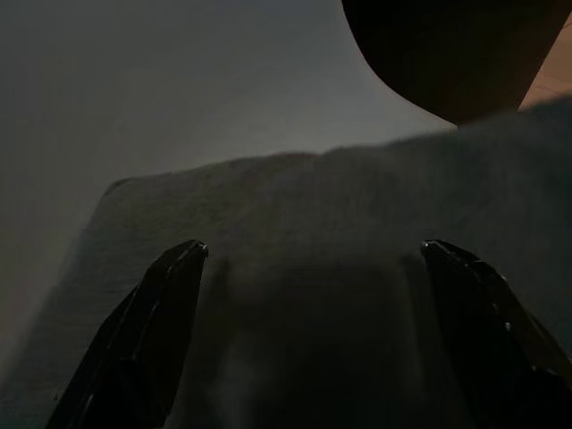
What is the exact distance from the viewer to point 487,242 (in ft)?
0.408

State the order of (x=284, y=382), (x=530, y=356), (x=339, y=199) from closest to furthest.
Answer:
(x=530, y=356), (x=284, y=382), (x=339, y=199)

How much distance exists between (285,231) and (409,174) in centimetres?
5.6

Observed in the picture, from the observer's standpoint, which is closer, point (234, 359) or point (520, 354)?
point (520, 354)

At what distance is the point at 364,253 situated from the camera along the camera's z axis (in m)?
0.129

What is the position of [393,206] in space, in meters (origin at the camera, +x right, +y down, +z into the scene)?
(0.041, -0.002, 0.141)

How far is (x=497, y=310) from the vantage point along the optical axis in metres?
0.076

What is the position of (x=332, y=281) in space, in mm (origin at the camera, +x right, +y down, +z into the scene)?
(15, 24, 124)

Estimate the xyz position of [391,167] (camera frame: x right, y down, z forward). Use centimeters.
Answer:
(4.3, -1.7, 15.0)

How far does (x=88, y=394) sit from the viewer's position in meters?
0.063

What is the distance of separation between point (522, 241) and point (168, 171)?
6.12 inches

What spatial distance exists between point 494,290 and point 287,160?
0.394 ft

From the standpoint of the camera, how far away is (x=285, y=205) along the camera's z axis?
0.148 meters

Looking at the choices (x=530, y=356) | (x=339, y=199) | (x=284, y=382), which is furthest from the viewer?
(x=339, y=199)

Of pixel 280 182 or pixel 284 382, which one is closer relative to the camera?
pixel 284 382

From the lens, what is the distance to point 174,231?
6.32 inches

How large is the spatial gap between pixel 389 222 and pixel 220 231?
6.8cm

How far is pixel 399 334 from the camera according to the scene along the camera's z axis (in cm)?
11.2

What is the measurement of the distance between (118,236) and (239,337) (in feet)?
0.265

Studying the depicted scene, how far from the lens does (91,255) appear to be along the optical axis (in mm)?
159

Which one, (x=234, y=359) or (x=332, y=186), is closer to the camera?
(x=234, y=359)

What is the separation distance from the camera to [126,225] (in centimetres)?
16.7

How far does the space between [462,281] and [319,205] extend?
0.066 meters
